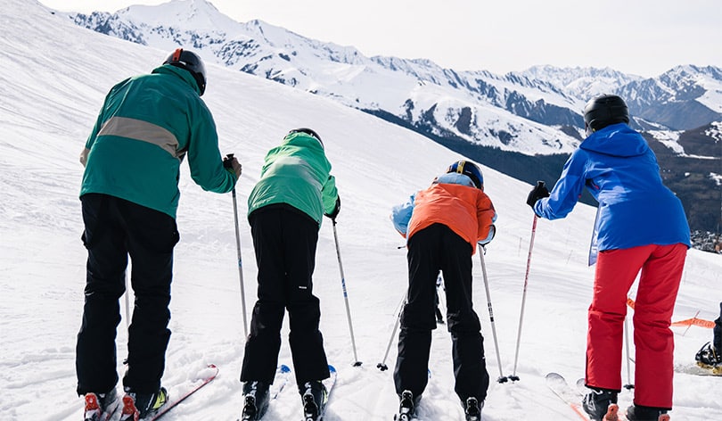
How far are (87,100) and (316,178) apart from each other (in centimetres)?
1919

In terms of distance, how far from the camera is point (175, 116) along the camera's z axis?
294 cm

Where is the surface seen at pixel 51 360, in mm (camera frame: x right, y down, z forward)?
(-2207, 1070, 3365)

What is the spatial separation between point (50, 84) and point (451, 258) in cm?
2153

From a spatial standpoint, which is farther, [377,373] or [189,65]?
[377,373]

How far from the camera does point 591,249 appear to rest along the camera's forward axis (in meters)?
3.40

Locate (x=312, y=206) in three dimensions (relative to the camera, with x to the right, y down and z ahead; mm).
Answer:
(-330, -27, 3207)

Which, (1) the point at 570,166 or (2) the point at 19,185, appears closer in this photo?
(1) the point at 570,166

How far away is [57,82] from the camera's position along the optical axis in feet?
65.5

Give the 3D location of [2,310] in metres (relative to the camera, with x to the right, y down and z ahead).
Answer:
(-2.93, 0.82, 3.86)

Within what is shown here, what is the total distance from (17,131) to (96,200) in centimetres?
1119

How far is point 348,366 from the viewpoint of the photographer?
4059 mm

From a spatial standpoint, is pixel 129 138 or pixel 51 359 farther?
pixel 51 359

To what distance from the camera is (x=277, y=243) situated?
3098mm

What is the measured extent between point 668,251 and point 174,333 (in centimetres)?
396

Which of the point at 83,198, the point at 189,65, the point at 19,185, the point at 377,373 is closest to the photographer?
the point at 83,198

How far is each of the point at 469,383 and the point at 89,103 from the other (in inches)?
780

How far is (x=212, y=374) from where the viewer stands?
355 cm

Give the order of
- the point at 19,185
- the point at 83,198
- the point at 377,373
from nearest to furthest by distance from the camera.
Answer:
the point at 83,198 < the point at 377,373 < the point at 19,185

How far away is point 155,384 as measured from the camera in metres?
2.88

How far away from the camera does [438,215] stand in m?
3.30

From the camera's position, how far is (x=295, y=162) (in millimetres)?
3389

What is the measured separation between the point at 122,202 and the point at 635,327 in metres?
3.40
